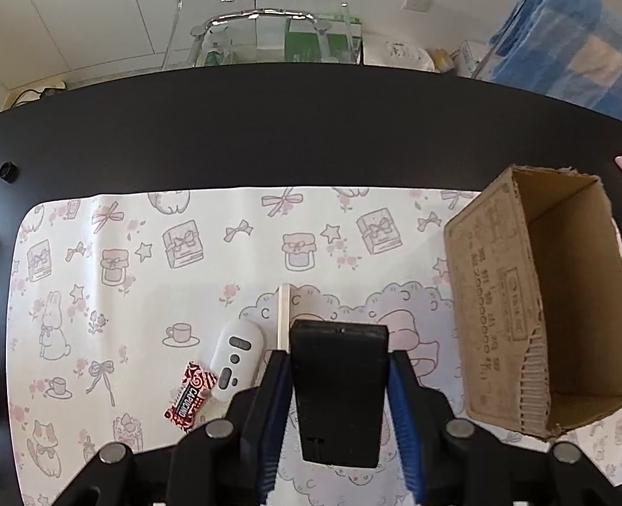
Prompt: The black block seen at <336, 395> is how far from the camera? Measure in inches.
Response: I'd say 4.8 in.

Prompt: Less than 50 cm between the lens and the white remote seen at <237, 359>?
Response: yep

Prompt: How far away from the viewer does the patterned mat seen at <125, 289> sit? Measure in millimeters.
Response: 319 mm or so.

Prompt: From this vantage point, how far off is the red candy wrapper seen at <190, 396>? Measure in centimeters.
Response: The red candy wrapper seen at <190, 396> sits about 28.3 cm away.

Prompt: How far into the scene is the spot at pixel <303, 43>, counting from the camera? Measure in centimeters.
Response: It's about 105.1 cm away.

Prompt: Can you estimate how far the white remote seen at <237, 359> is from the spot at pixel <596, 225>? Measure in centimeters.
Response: Looks like 33.1 cm.

